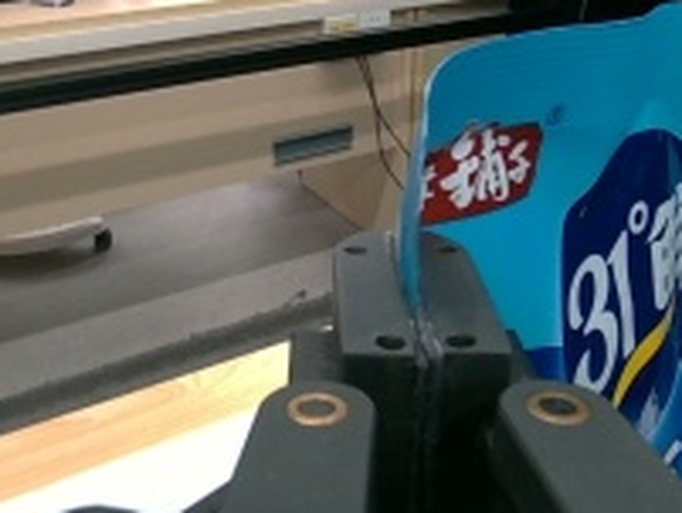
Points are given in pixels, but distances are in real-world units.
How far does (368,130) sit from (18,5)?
2.710 feet

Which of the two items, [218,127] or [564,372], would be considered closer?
[564,372]

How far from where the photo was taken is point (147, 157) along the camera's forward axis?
1562mm

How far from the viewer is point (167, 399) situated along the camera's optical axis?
0.624 metres

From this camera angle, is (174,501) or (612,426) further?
(174,501)

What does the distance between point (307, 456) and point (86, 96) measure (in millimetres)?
1143

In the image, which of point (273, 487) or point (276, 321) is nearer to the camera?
point (273, 487)

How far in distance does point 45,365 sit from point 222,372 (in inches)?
43.80

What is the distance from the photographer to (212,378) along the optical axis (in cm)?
64.9

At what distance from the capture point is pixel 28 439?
58.0 centimetres

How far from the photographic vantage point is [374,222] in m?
2.095

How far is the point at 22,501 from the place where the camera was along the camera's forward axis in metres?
0.504

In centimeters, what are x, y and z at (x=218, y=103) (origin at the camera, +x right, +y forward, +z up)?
(-26.6, 158.8, 33.1)

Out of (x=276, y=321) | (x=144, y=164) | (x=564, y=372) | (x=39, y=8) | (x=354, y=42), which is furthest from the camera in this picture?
(x=276, y=321)

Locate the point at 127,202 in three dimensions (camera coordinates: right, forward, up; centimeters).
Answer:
(-46.5, 158.7, 11.8)

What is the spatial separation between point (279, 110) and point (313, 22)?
213mm

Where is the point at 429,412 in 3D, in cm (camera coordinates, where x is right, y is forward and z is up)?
(1.0, 8.1, -1.7)

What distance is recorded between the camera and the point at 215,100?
1.582m

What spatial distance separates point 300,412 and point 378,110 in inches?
69.24

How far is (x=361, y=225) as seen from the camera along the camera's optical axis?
2.183 m

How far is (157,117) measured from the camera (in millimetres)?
1536

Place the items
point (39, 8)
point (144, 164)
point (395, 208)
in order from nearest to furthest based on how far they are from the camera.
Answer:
point (39, 8) → point (144, 164) → point (395, 208)

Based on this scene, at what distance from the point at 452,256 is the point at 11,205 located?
1514 mm
